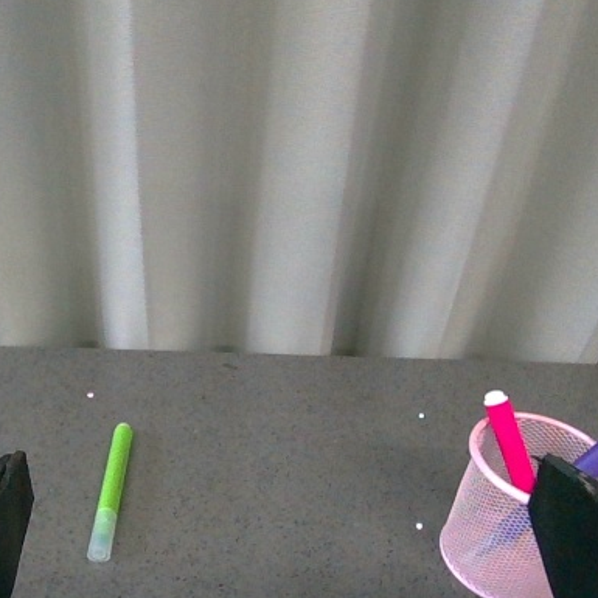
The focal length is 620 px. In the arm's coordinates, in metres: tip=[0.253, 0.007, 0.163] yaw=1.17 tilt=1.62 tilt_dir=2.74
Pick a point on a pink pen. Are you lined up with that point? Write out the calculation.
Pink pen: at (500, 409)
Going straight down, the gripper lands: below the picture
Gap right in the picture ≈ 0.158 m
Gap up in the picture ≈ 0.217 m
Picture right, in the arm's axes = (cos(yaw), sin(yaw)) = (cos(1.17), sin(1.17)) = (0.390, 0.921)
Picture up, in the arm's axes = (-sin(yaw), cos(yaw)) = (-0.921, 0.390)
Move = gap right * picture right + gap up * picture up = 0.158 * (0.390, 0.921) + 0.217 * (-0.921, 0.390) = (-0.138, 0.230) m
Goal = tip + move = (0.253, 0.007) + (-0.138, 0.230) = (0.115, 0.237) m
Length of the move = sqrt((-0.138)^2 + 0.230^2) = 0.268 m
Lined up (within 0.02 m)? 0.268 >= 0.02, so no
